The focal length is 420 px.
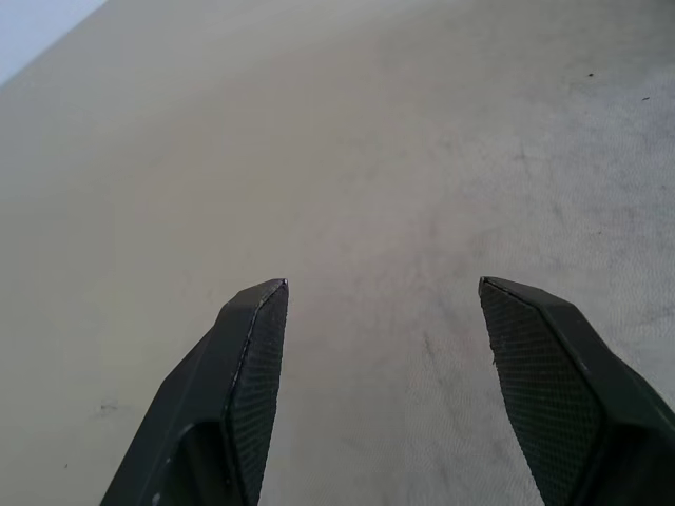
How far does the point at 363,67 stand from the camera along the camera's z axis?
0.730 feet

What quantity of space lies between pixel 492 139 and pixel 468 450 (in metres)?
0.119

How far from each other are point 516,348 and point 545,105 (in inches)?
4.99

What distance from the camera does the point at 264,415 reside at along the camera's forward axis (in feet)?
0.248

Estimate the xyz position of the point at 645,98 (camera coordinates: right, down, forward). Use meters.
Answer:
(0.118, -0.061, 0.155)

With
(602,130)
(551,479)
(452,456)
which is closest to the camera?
(551,479)

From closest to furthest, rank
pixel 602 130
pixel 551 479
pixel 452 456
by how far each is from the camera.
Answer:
pixel 551 479, pixel 452 456, pixel 602 130

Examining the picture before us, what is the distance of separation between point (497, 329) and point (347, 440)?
57 mm

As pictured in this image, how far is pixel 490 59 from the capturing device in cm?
19.3

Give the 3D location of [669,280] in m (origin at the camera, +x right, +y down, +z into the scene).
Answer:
(0.098, 0.007, 0.120)

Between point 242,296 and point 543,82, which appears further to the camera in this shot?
point 543,82

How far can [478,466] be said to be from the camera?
110 millimetres

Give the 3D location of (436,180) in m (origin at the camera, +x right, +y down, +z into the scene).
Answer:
(0.040, -0.031, 0.167)

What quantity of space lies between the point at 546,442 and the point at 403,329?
7.0 cm

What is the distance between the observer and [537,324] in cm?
7.5

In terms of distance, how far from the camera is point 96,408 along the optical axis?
0.545 feet

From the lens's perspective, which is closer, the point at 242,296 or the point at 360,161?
the point at 242,296

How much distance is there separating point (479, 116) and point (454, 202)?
46 millimetres

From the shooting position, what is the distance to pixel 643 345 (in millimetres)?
114

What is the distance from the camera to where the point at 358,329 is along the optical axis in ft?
0.475

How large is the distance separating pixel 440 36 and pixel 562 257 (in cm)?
14.2

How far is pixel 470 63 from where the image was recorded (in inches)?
7.71

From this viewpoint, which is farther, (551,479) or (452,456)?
(452,456)
